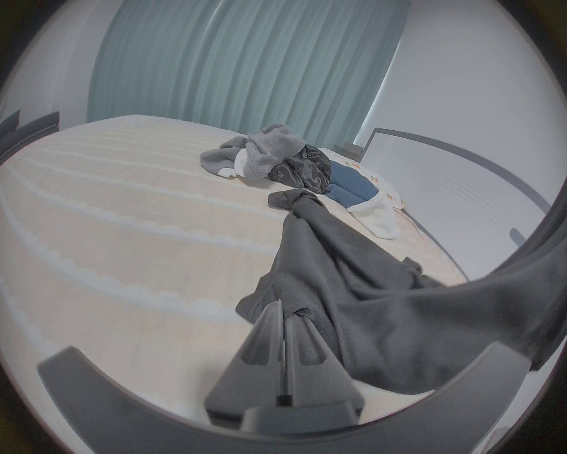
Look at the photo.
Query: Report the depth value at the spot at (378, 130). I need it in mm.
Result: Roughly 961 millimetres from the viewpoint.
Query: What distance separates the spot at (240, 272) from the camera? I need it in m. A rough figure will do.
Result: 0.14 metres.
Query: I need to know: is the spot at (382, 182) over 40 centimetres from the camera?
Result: yes
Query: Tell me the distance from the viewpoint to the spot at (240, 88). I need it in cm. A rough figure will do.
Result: Approximately 102 centimetres.
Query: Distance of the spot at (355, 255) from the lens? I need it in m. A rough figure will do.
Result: The depth is 0.16 metres.
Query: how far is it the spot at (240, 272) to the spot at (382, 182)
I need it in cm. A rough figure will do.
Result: approx 80 centimetres
